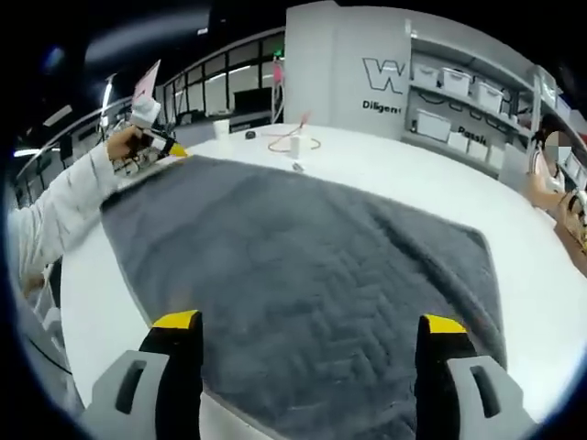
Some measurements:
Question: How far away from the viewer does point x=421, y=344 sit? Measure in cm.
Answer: roughly 7.3 cm

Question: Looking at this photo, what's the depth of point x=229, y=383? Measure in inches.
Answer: roughly 3.7 in

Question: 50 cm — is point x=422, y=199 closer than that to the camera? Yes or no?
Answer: yes

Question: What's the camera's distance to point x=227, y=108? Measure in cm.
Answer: roughly 334.4 cm

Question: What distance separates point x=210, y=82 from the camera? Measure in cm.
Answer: roughly 309.8 cm

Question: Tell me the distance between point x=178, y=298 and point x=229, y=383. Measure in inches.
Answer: roughly 3.7 in

